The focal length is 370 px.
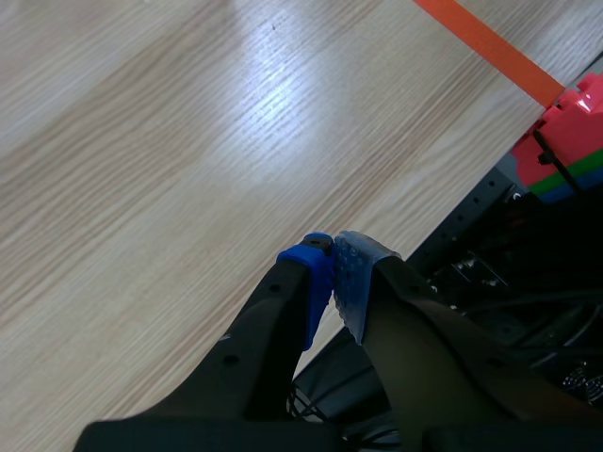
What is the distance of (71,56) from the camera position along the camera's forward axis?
8.77 inches

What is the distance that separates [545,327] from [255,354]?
0.38m

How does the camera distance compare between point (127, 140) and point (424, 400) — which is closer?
point (424, 400)

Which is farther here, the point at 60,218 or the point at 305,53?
the point at 305,53

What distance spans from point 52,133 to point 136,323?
0.12 m

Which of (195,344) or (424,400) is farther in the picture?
(195,344)

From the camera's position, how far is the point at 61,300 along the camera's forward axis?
19.2cm

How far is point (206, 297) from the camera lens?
19.4 cm

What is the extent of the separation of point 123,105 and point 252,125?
0.252 ft

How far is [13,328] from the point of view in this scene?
0.619ft

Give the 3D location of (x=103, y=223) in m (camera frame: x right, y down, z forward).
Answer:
(-0.110, -0.005, 0.201)

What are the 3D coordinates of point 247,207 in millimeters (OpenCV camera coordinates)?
(-31, -14, 205)

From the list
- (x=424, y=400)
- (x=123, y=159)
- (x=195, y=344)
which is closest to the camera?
(x=424, y=400)

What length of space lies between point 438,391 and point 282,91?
7.56 inches

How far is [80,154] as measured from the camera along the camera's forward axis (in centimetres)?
20.9

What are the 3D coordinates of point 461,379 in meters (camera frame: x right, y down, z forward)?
(0.028, 0.026, 0.066)

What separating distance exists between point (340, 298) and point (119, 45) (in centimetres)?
21.2

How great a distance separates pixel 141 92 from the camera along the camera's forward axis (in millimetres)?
219

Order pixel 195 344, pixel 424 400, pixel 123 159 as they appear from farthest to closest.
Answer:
pixel 123 159
pixel 195 344
pixel 424 400

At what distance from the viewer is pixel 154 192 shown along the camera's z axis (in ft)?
0.68

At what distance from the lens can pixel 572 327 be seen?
345 mm

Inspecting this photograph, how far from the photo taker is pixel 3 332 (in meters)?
0.19
